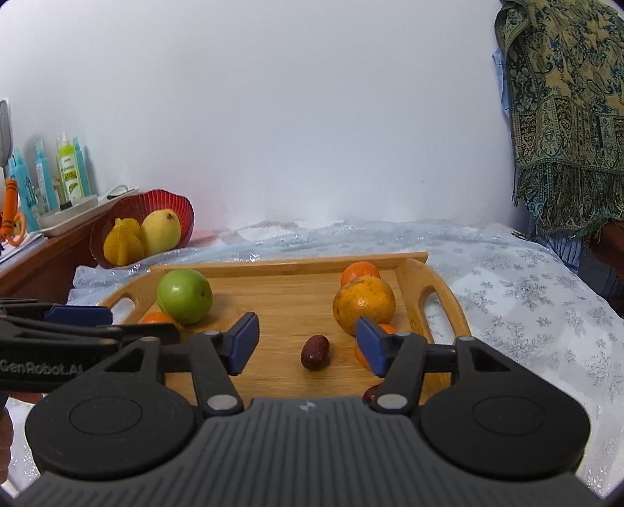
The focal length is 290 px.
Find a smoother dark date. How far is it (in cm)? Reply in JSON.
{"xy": [315, 353], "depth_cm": 21.0}
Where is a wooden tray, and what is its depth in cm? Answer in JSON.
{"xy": [291, 295], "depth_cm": 31.6}
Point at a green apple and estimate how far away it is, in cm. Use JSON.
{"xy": [183, 293], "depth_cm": 25.6}
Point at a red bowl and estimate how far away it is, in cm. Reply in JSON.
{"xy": [135, 206], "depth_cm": 53.9}
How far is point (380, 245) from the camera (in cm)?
44.0
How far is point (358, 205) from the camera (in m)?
0.635
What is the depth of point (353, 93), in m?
0.538
